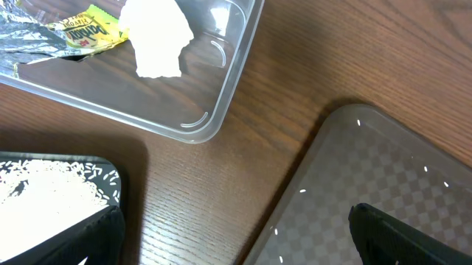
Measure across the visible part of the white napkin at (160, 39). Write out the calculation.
Actual span ≈ 6.3 cm
Opposite edges: (129, 39), (192, 39)
Apparent span = 192 − 129 = 63 px
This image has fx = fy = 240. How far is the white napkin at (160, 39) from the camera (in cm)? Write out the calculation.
Distance from the camera = focal length × actual span / apparent span = 240 × 6.3 / 63 = 24.0 cm
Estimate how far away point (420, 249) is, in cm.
6.3
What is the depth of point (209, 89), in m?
0.261
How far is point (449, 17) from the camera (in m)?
0.299
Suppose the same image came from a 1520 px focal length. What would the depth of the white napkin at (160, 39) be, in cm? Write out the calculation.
Distance from the camera = focal length × actual span / apparent span = 1520 × 6.3 / 63 = 152.0 cm
